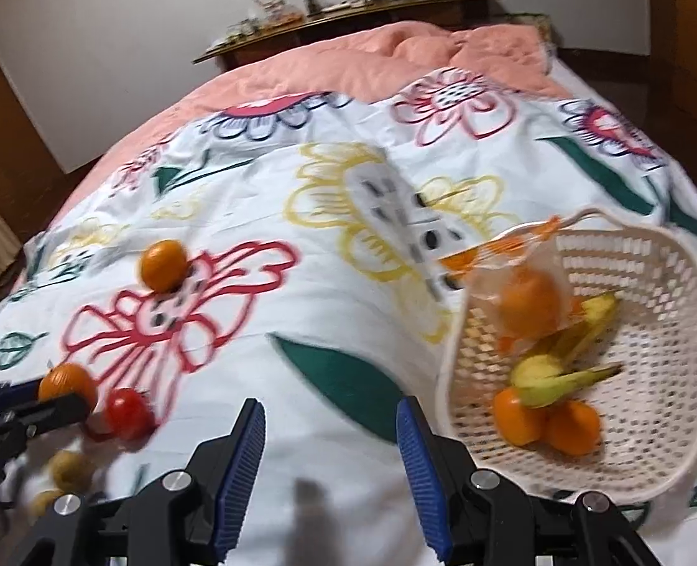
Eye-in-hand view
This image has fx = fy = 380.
Input: What depth does the camera see pixel (250, 135) at? Roughly is fine. Reply in plain English.
Output: That's 19 inches.
Input: how far away is pixel (478, 156) from the camera in this shot
Roughly is fine. Reply in plain English.
Output: Close to 16 inches.
Input: Please tell me the depth of pixel (168, 320) as seen from the camera. Roughly is fine. Reply in plain English.
Output: Looks like 10 inches.
Input: Any idea how far pixel (168, 320) is from pixel (478, 156)? Roughly is fine. Reply in plain English.
Output: 14 inches
Input: what is distance of pixel (327, 161) to the camera
Roughly is fine. Reply in plain English.
Output: About 13 inches.
Input: What depth would a depth sensor at the camera report for pixel (38, 192)? Roughly is fine. Reply in plain English.
Output: Roughly 112 inches from the viewpoint.
